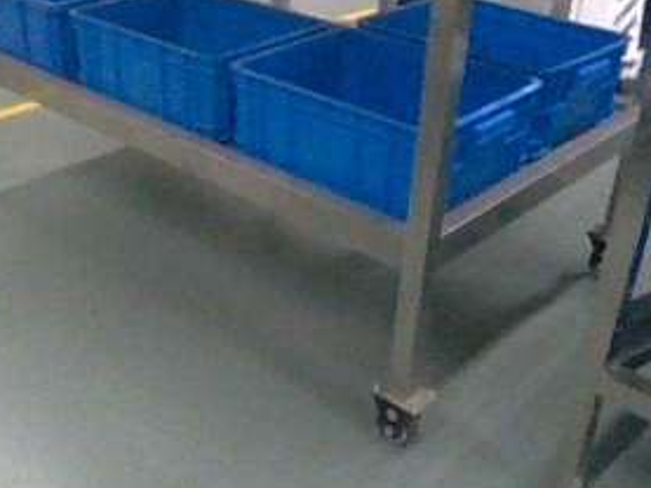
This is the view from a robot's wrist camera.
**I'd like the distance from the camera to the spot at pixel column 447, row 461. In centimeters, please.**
158cm.

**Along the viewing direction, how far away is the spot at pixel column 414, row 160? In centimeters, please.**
136cm.

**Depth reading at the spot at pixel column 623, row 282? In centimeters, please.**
129cm.

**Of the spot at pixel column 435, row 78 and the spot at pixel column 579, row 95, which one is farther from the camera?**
The spot at pixel column 579, row 95.

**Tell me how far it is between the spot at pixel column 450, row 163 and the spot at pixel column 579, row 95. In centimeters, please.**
49cm.

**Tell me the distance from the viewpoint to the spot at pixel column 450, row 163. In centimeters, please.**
137cm.

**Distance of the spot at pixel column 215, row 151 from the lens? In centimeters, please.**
169cm.

